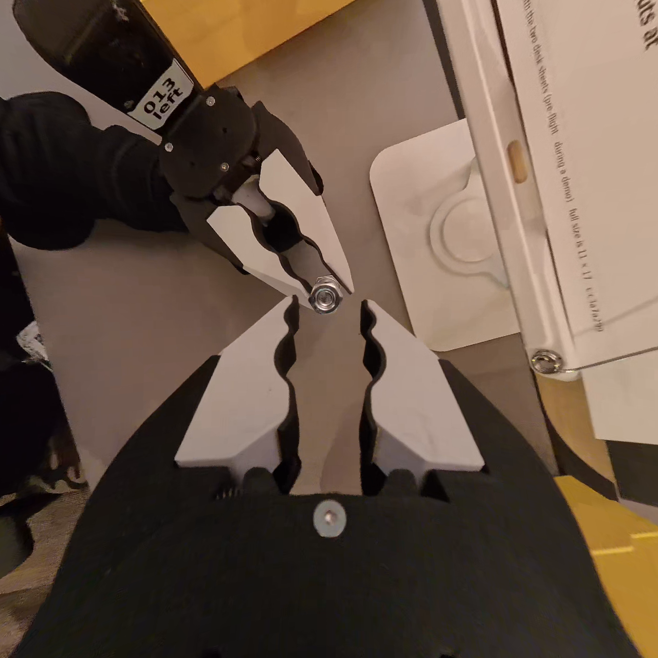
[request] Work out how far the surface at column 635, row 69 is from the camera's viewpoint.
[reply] 0.100 meters
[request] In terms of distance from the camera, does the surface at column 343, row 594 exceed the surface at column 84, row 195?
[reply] nope
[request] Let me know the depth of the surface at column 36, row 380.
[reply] 0.356 meters
